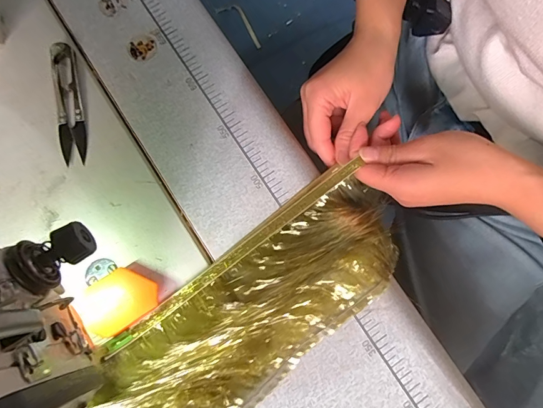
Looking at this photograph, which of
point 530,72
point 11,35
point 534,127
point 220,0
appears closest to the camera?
point 530,72

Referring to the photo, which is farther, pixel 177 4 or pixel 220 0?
pixel 220 0

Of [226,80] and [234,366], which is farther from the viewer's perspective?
[226,80]

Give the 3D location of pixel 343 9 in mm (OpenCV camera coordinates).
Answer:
(217, -580, 1087)

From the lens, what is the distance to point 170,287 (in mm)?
285

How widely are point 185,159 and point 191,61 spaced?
0.286 feet

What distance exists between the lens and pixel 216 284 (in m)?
0.277

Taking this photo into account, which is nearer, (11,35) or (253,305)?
(253,305)

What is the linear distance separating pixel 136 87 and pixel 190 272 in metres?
0.160

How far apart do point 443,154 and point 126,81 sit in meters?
0.259

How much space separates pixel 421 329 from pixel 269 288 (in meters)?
0.120

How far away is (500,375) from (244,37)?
105.0 centimetres

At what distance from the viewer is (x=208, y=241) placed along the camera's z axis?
0.289 meters

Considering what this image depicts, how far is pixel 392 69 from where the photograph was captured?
0.963 feet

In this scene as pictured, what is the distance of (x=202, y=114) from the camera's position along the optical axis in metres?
0.310

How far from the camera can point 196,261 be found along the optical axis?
11.33 inches

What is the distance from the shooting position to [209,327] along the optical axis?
10.66 inches

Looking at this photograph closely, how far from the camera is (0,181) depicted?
30.9 centimetres

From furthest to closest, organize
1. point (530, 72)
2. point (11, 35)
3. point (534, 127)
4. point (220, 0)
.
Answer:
point (220, 0) → point (11, 35) → point (534, 127) → point (530, 72)

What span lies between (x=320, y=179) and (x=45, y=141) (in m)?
0.223

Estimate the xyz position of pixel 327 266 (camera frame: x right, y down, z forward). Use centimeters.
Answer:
(4.2, 4.7, 27.3)

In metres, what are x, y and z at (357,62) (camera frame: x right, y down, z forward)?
(0.068, -0.112, 0.287)

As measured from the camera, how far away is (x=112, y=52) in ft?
1.061
